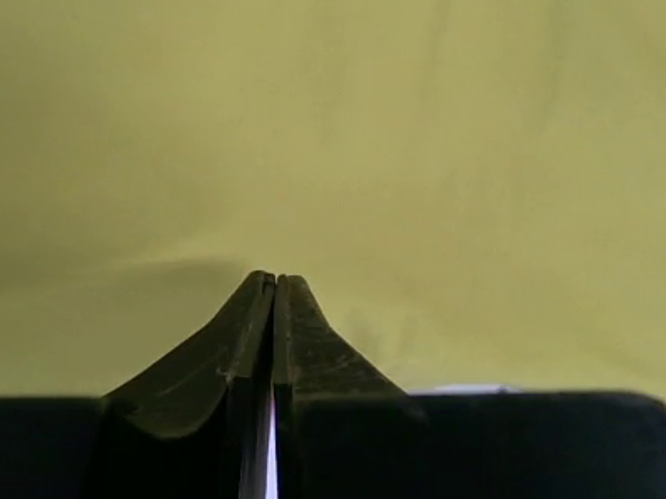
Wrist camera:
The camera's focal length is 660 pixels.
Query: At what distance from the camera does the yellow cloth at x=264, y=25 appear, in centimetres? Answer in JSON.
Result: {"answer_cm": 16.6}
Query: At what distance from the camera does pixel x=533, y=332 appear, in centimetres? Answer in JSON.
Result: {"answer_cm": 25.7}
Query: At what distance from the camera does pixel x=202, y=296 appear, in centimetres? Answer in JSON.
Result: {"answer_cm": 19.5}
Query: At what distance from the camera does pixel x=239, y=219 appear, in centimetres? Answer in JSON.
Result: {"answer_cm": 18.9}
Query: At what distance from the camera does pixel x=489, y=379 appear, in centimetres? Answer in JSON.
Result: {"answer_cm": 26.0}
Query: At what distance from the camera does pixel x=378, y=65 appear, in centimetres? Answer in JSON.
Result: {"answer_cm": 18.3}
